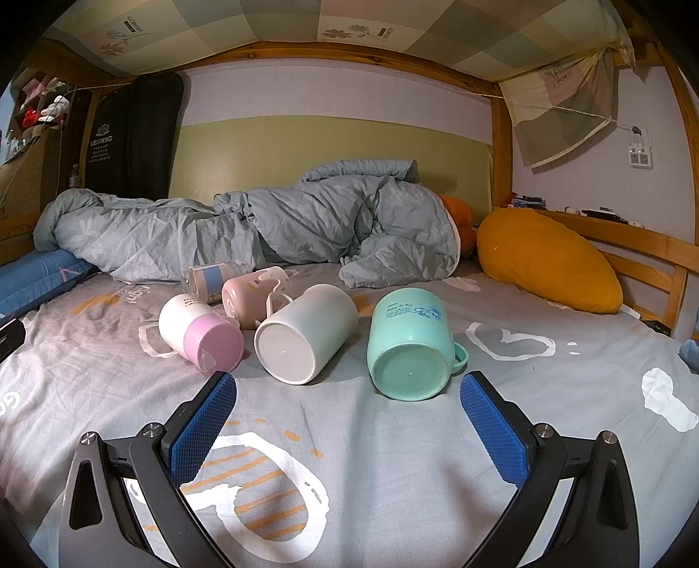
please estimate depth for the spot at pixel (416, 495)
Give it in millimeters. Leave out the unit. 135
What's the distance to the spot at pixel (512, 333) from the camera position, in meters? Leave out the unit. 0.355
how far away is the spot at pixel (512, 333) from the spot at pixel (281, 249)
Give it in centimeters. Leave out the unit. 57.6
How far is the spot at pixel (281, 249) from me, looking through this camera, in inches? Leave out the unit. 27.3
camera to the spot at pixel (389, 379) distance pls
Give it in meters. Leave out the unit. 0.238
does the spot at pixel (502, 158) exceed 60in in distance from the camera no
